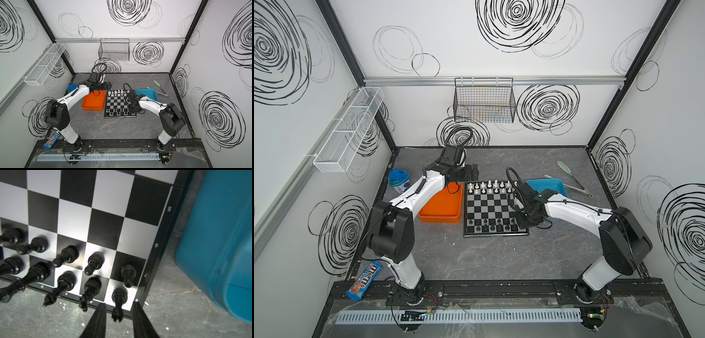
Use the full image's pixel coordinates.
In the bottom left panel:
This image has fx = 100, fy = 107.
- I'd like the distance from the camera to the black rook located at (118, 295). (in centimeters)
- around 10.8 centimeters
